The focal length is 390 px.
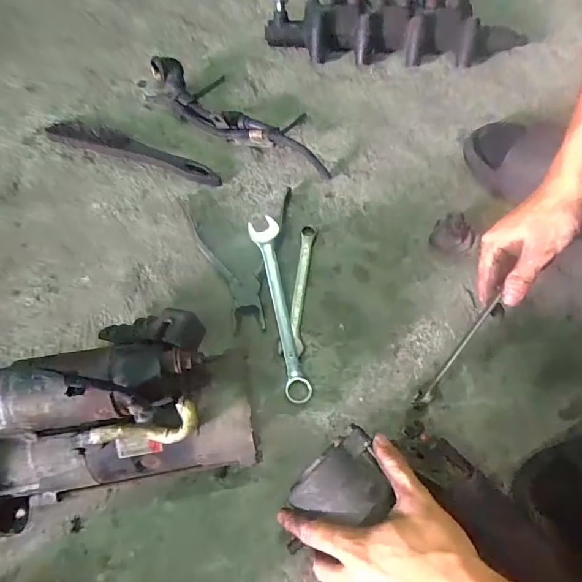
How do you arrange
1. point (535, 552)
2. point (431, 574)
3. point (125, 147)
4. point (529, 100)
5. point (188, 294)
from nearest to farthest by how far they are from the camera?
point (431, 574) → point (535, 552) → point (188, 294) → point (125, 147) → point (529, 100)

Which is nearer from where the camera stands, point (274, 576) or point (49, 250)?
point (274, 576)

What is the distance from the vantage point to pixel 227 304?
1.499 feet

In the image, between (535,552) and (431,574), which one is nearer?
(431,574)

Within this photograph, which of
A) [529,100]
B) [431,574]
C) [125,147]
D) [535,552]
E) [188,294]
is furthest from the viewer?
[529,100]

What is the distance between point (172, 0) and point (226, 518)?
75.7 centimetres

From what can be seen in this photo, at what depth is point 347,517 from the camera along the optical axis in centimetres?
30.4

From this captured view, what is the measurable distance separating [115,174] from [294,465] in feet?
1.43

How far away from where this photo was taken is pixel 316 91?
59.8 cm

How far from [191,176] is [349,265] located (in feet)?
0.79

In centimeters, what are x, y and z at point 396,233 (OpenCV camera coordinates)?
(13.6, -7.5, 51.0)

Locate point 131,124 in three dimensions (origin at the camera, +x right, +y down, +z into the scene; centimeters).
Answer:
(-23.1, -24.1, 57.0)

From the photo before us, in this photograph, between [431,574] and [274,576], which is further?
[274,576]

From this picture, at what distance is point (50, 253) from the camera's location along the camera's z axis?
0.49 meters

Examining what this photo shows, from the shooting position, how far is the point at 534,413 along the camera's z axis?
0.42 metres

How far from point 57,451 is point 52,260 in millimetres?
257

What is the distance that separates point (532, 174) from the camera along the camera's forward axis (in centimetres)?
51.2

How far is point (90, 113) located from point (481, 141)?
548mm

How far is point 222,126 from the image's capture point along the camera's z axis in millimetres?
531

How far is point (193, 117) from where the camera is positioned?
0.56m

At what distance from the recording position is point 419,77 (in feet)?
2.00

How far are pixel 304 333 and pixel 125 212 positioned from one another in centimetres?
28.3

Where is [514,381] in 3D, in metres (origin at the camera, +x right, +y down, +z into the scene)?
(0.248, 0.101, 0.438)
